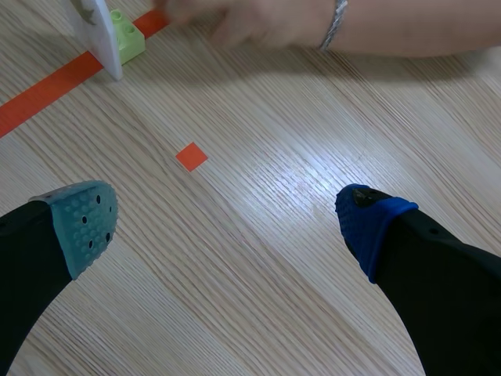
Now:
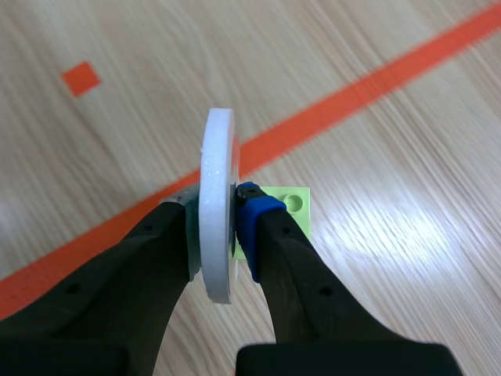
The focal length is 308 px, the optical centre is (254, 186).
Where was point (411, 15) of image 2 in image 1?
out of view
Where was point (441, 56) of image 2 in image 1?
out of view
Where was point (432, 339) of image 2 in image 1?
[302, 116]
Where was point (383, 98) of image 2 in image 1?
out of view
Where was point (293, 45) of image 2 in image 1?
out of view
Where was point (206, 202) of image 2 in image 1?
out of view
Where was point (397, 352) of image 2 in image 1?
on the gripper
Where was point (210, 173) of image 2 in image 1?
out of view
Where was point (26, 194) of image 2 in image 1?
out of view
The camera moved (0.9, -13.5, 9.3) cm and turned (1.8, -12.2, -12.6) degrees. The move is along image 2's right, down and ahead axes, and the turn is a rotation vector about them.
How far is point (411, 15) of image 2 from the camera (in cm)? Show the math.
In image 1: out of view, so can't triangulate
Depth by eye ≈ 23.1 cm
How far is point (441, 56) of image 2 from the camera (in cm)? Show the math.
In image 1: out of view, so can't triangulate
Depth by eye ≈ 22.6 cm
